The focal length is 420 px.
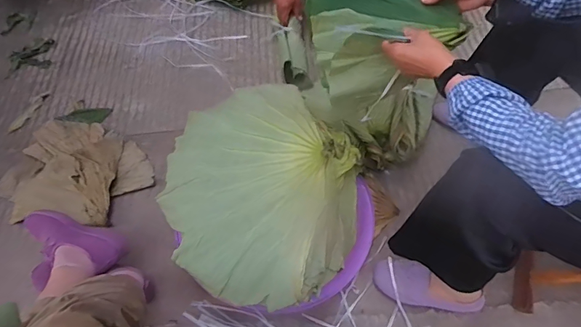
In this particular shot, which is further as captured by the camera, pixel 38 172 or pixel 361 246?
pixel 38 172

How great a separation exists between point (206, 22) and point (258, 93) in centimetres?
66.4

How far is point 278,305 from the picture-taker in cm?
77.1

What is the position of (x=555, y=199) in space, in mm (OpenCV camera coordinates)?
(332, 45, 532)

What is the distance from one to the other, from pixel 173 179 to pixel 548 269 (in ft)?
2.76

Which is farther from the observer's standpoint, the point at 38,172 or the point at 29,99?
the point at 29,99

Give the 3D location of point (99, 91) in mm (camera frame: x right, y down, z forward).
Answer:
(-634, -237, 1370)

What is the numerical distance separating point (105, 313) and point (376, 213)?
0.69 meters

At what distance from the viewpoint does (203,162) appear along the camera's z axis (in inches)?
34.58

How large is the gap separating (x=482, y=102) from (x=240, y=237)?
0.48m

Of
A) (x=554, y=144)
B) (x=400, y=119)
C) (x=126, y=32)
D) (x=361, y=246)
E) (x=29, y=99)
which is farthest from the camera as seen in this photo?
(x=126, y=32)

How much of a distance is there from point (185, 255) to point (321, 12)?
1.785 ft

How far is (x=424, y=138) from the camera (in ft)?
3.79

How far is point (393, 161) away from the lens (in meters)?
1.13

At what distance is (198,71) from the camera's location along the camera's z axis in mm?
1373

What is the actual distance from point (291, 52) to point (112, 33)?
68.8cm

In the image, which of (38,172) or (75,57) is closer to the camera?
(38,172)

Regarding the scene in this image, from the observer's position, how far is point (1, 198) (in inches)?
45.75

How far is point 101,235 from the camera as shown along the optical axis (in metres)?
0.90

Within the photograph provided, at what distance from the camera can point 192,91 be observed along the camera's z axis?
128.5 centimetres

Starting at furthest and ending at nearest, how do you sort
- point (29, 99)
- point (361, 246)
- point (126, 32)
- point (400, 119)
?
point (126, 32) → point (29, 99) → point (400, 119) → point (361, 246)

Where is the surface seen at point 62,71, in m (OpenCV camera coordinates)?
(-0.802, -0.324, 1.454)

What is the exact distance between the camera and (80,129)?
4.199ft
